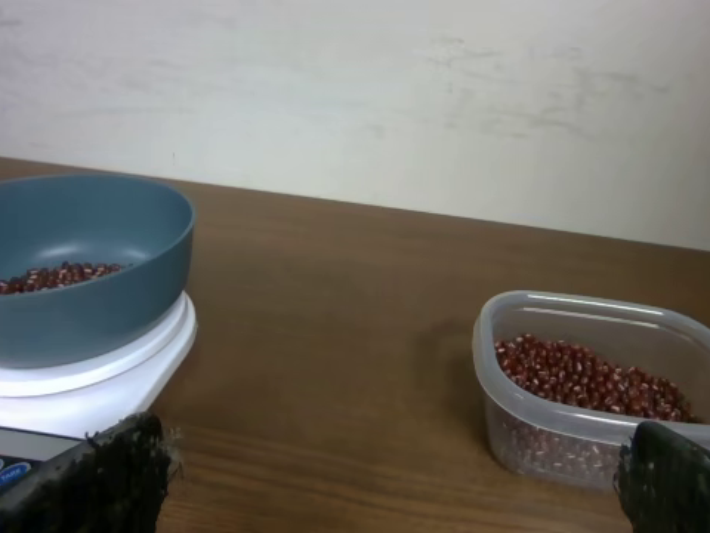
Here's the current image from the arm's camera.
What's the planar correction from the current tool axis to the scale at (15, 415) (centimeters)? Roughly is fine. It's 22 cm left and 12 cm down in the gripper's frame.
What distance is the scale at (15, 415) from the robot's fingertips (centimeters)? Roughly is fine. I estimate 28 cm.
